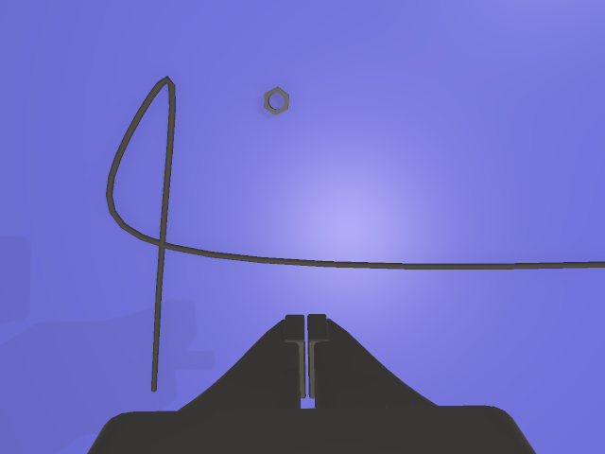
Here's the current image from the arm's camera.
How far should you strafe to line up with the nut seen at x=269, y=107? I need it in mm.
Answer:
About 18 millimeters left.
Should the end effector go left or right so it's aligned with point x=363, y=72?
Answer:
That's right.
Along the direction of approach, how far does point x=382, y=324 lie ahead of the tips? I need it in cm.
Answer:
Roughly 11.9 centimeters ahead of the tips.
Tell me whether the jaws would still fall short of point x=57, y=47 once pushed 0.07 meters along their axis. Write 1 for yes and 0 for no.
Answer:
1
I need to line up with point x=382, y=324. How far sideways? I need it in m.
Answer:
0.050 meters right or so.
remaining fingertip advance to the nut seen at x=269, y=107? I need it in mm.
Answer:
110 millimeters in the pointing direction.
